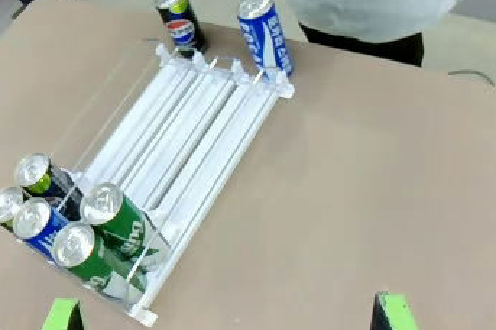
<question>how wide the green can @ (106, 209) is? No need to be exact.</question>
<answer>~5cm</answer>
